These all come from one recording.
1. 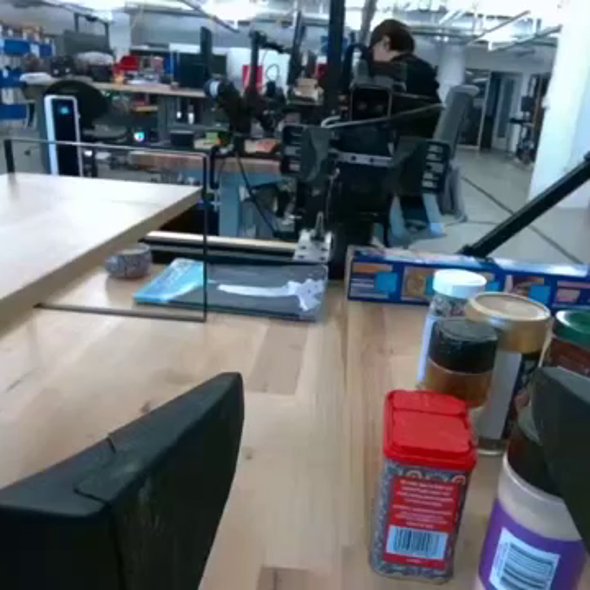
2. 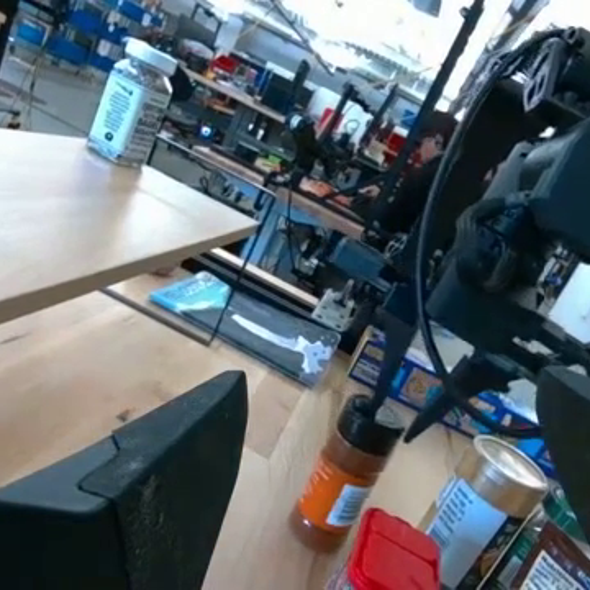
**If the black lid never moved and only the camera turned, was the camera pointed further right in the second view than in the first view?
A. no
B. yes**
B.

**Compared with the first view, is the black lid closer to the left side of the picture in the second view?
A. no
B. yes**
B.

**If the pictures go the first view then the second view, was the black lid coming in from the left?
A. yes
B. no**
B.

